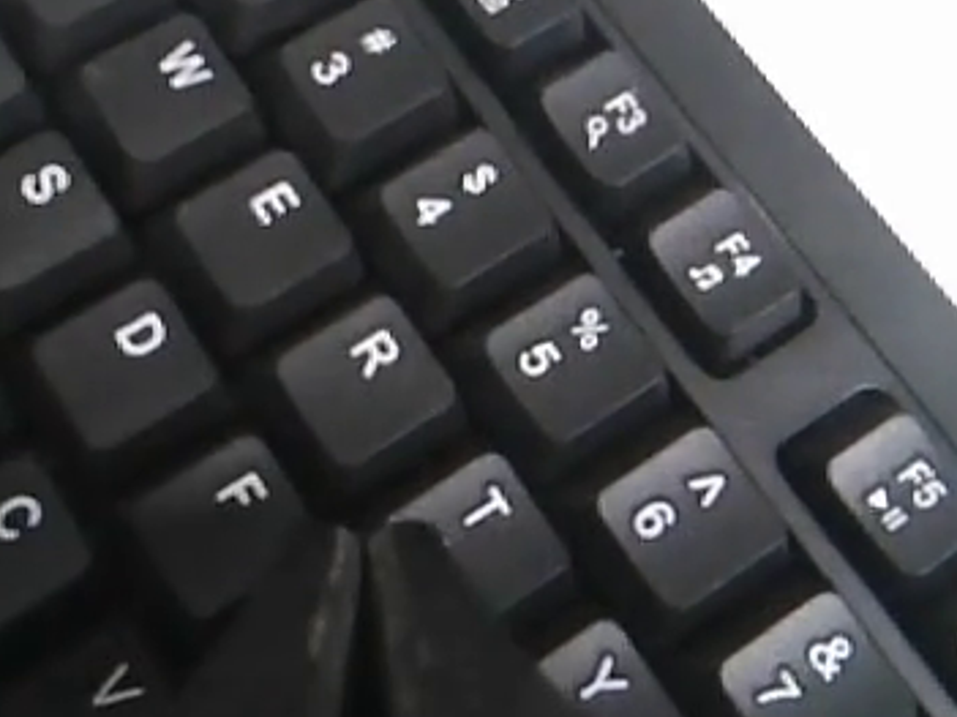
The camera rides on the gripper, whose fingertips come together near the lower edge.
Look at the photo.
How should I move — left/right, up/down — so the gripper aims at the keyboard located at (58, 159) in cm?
left by 3.0, up by 4.1
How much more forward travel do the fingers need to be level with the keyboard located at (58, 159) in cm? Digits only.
3.5
